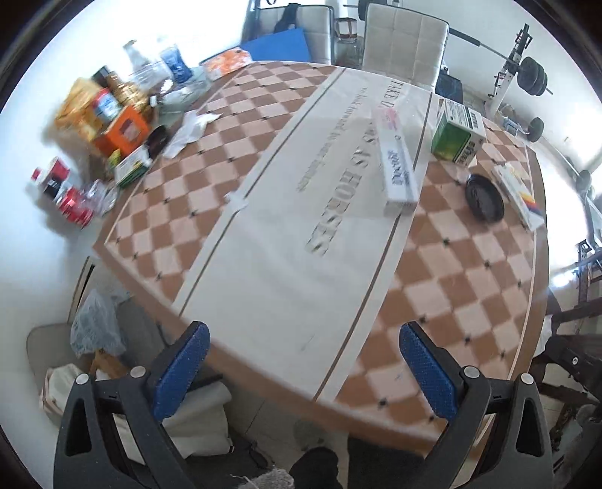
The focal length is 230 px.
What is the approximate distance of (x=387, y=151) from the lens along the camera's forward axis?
313 millimetres

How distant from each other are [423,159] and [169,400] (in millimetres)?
441

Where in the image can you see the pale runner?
(285, 263)

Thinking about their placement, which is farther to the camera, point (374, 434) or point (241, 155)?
point (241, 155)

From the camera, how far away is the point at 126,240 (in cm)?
36.3

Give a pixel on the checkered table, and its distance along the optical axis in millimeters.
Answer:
(444, 271), 285 millimeters

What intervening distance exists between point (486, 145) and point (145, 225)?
723mm

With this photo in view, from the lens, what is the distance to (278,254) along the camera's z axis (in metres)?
0.32

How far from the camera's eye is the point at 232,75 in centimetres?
49.8

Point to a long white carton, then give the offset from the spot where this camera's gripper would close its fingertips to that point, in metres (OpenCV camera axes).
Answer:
[395,165], offset (0.134, -0.167, 0.171)

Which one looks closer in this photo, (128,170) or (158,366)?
(158,366)

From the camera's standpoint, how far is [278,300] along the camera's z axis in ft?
0.98

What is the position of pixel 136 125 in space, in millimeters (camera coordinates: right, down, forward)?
(-441, -342, 416)

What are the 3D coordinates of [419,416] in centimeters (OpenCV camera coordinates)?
(15.6, 21.8, 22.8)

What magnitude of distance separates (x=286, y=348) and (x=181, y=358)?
0.22 metres

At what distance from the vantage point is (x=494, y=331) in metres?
0.25

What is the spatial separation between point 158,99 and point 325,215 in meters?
0.59

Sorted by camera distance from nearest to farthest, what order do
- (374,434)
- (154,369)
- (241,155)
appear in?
(154,369)
(374,434)
(241,155)

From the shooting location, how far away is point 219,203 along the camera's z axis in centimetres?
35.4

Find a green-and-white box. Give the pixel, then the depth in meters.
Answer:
(456,131), 0.272 meters

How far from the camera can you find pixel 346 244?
31.1 centimetres
